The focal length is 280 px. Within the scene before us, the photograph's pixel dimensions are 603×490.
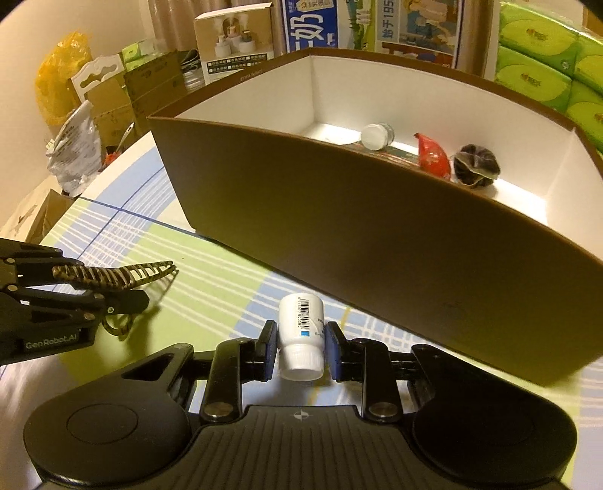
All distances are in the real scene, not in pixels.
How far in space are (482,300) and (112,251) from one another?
0.318 metres

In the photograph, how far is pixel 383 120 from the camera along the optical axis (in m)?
0.313

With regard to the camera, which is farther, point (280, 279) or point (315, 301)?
point (280, 279)

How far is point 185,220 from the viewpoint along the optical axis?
0.266 metres

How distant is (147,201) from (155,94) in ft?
3.126

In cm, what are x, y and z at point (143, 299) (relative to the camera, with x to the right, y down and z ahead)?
(-12.0, 3.0, 19.0)

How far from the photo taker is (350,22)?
0.304 meters

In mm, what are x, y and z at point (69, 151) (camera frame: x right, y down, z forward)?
(-867, -412, 730)

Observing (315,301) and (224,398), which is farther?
(315,301)

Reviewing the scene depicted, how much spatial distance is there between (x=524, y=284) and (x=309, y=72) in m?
0.341

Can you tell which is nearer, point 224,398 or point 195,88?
point 224,398

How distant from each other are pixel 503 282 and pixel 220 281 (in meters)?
0.194

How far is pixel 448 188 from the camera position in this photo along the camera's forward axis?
0.300ft

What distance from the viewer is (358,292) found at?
17.8 cm

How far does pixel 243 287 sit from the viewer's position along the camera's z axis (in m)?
0.214

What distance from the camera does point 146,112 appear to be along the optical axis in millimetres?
885

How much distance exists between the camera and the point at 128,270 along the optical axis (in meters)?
0.188
